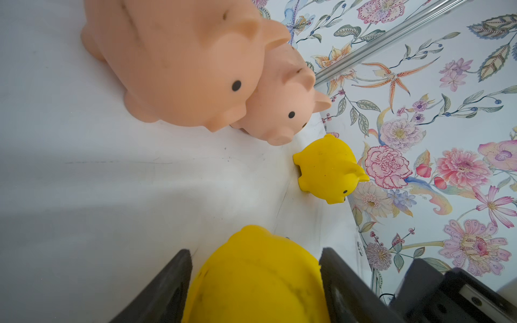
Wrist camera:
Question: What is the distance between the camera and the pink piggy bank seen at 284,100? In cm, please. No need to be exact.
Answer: 18

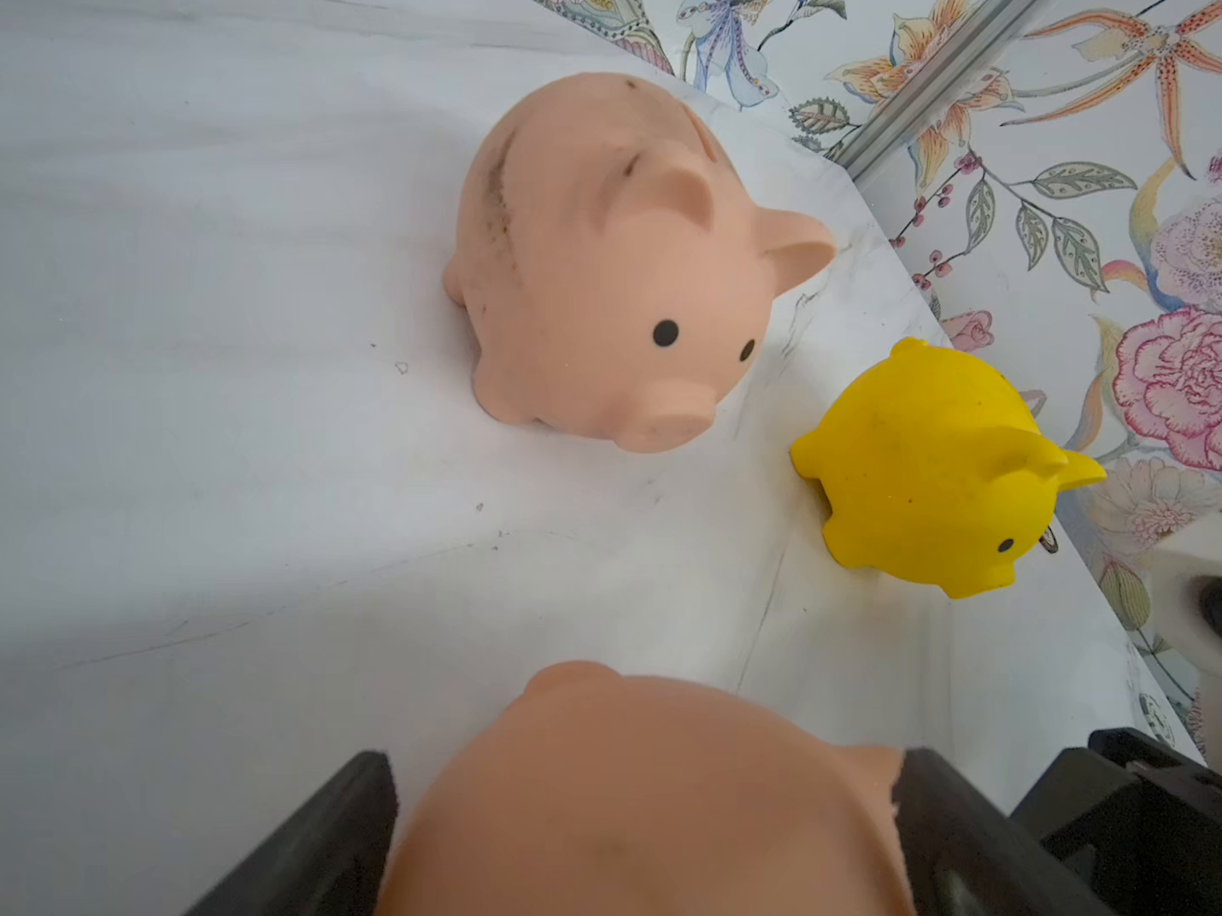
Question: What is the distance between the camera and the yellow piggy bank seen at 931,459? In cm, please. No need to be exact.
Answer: 25

